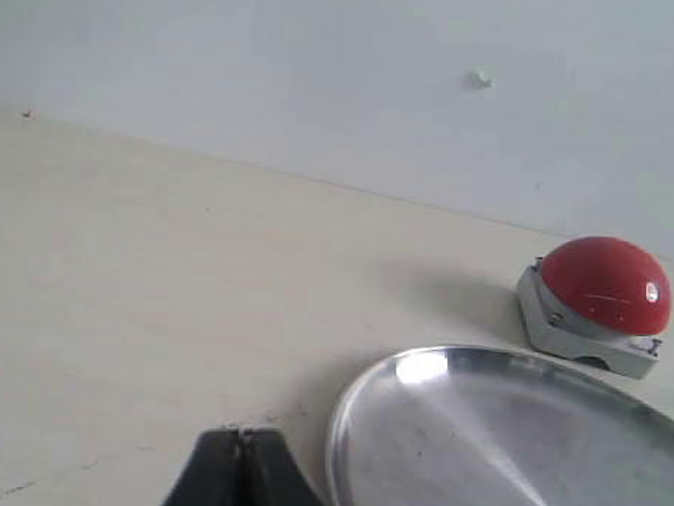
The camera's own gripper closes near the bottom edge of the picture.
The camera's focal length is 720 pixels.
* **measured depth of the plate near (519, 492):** 38.8 cm
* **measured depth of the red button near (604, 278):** 49.2 cm
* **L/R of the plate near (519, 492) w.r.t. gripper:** right
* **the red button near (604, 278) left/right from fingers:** right 24.8 cm
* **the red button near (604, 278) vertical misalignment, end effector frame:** down 9.3 cm
